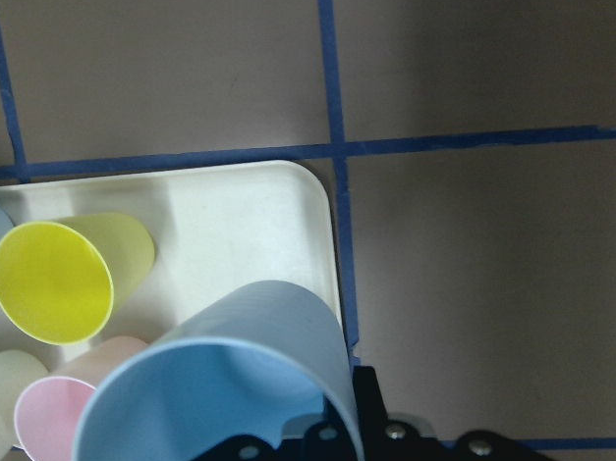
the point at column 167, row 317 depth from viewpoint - 37.0cm
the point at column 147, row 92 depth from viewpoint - 32.8cm
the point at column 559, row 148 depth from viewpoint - 30.9cm
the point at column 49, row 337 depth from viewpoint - 28.9cm
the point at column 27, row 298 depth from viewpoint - 29.1cm
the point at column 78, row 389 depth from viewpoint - 31.4cm
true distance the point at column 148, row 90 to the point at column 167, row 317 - 17.4cm
